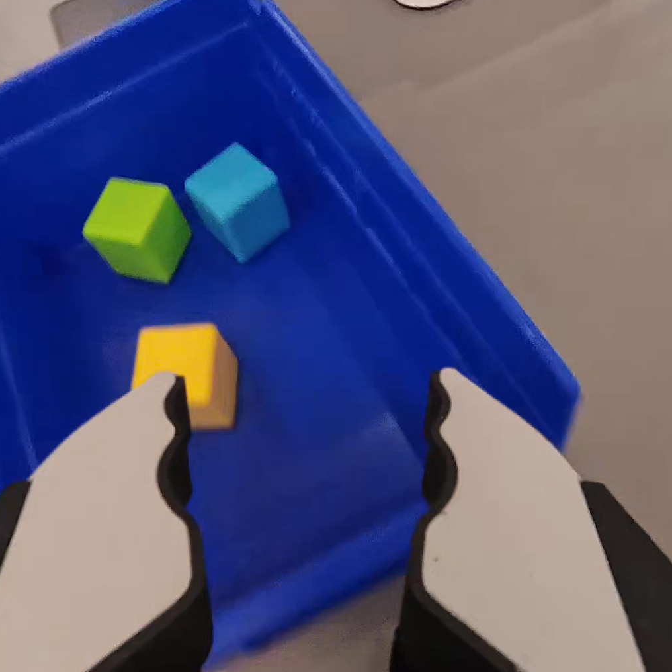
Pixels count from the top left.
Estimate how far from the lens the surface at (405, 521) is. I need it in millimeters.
204 mm.
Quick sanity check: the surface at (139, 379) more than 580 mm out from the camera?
No.
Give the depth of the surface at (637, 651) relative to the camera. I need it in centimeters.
6.1 cm.
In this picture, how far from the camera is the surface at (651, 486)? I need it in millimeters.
246 mm.
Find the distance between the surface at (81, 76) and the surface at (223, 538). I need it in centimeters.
25.6 cm.
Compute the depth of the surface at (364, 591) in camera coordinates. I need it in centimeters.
23.7 cm.
